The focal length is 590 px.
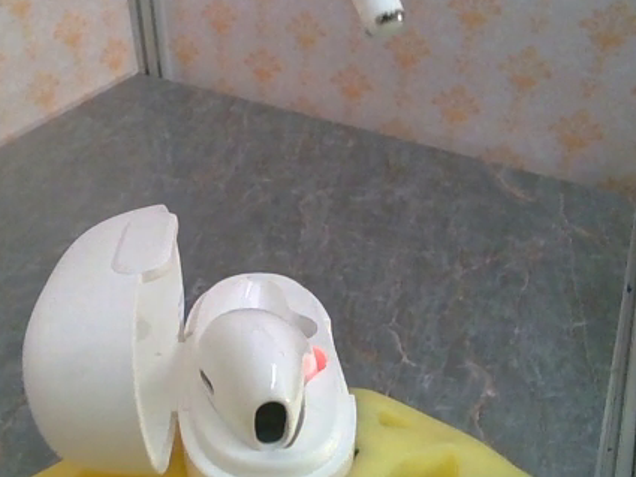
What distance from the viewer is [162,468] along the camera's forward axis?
61 millimetres

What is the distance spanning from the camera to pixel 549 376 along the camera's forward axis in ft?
1.549

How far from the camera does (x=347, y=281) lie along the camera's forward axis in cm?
54.4

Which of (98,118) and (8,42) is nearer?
(8,42)

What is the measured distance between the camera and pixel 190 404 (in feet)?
0.221

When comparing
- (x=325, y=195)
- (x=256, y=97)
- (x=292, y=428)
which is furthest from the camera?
(x=256, y=97)

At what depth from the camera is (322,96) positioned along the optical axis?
0.833 m

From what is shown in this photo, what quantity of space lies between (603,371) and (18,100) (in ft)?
2.351

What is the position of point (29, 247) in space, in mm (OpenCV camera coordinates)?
(-286, 9, 557)

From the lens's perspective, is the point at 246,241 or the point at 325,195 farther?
the point at 325,195

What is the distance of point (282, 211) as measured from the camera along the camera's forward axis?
62.3 centimetres

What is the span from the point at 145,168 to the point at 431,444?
64.9cm

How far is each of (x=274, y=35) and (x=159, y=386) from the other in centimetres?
80.6

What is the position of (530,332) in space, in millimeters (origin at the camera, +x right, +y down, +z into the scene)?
(173, 77, 506)

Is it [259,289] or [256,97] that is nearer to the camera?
[259,289]

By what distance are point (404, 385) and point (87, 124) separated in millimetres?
545

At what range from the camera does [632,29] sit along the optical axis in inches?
24.73

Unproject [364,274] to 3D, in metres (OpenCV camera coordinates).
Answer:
(0.042, 0.033, 0.552)

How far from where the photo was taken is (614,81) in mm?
663

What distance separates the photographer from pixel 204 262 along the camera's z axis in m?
0.554

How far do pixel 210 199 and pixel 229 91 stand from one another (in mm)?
326

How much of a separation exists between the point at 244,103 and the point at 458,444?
2.571ft

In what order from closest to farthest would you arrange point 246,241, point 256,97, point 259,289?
point 259,289
point 246,241
point 256,97
